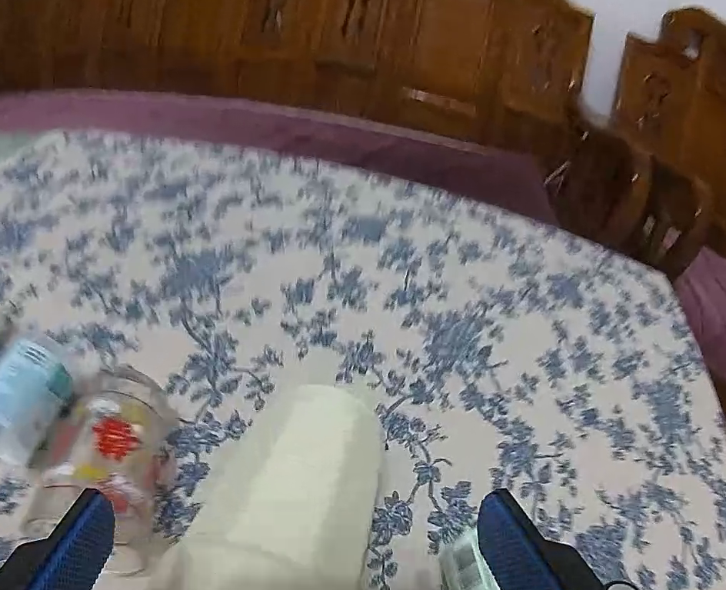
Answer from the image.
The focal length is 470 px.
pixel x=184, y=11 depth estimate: 44.9 in
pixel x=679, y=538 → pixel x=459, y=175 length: 32.9 in
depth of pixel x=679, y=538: 10.7 in
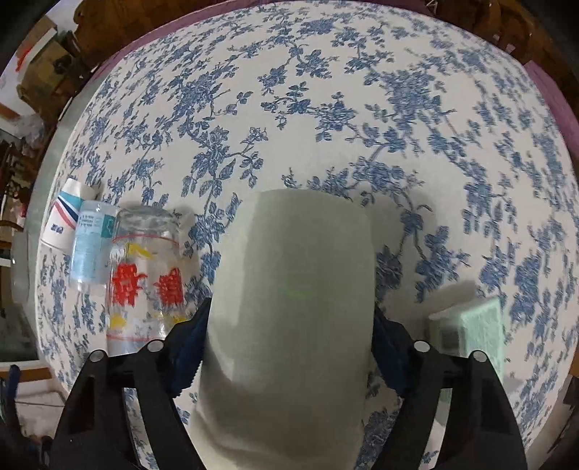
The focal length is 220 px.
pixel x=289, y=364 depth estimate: 3.0 in
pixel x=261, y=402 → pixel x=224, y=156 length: 6.9 in
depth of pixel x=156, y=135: 7.8 in
